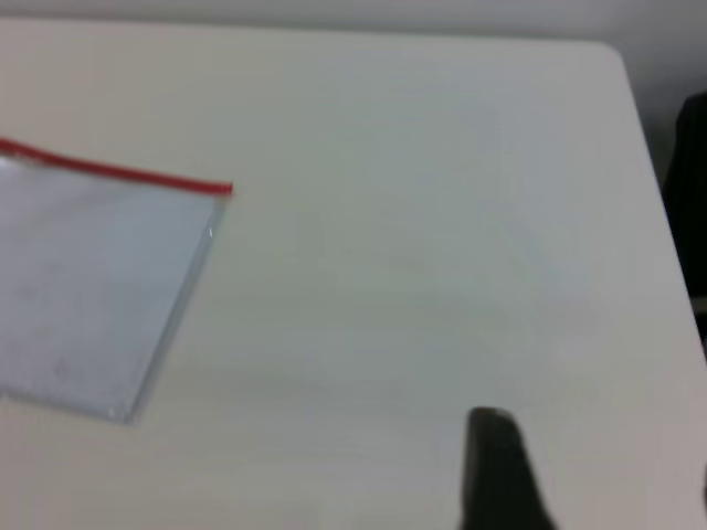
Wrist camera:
Q: What depth does the camera see the spot at pixel x=478, y=114 at?
(A) 1237 mm
(B) 697 mm
(C) 393 mm
(D) 222 mm
A: B
Q: Work out how far the spot at pixel x=233, y=161 is from the camera's viewpoint.
(A) 655 mm
(B) 174 mm
(C) 337 mm
A: A
Q: From the camera's point of view, which is nearer: the spot at pixel x=147, y=506 or the spot at pixel x=565, y=317?
(A) the spot at pixel x=565, y=317
(B) the spot at pixel x=147, y=506
A: B
Q: So is the spot at pixel x=409, y=473 further from the camera than 900 mm, would you say?
(A) No
(B) Yes
A: A
Q: Looking at this photo, what's the depth of the spot at pixel x=84, y=470?
(A) 795 mm
(B) 487 mm
(C) 1298 mm
(D) 2118 mm
A: B
Q: Say the depth of the spot at pixel x=63, y=381.
(A) 71 mm
(B) 139 mm
(C) 524 mm
(D) 270 mm
A: C
Q: how far between the spot at pixel x=147, y=506 and the spot at pixel x=233, y=161
(A) 327 mm
(B) 1170 mm
(C) 619 mm
A: A
